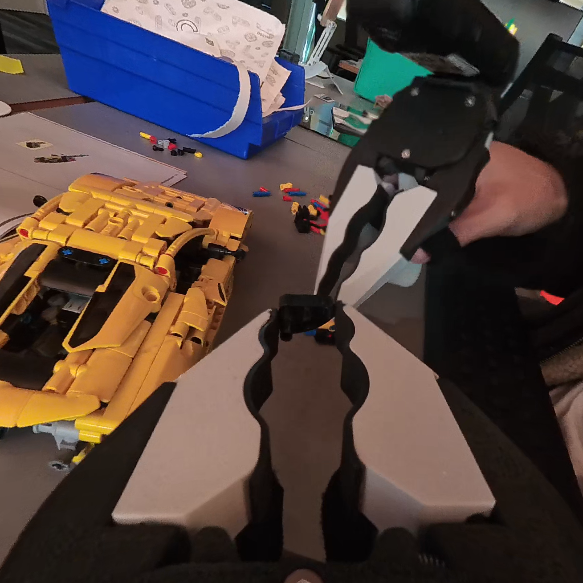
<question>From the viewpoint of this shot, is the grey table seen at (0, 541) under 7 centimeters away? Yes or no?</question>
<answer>no</answer>
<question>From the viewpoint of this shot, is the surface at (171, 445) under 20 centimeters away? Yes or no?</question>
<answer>yes</answer>
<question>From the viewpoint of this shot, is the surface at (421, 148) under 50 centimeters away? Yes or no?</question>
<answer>yes</answer>
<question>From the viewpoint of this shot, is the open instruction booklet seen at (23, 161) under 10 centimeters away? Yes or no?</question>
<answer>no</answer>
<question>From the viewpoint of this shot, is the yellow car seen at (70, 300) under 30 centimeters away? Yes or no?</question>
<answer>yes</answer>
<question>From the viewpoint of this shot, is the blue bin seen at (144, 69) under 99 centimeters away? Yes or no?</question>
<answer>yes</answer>
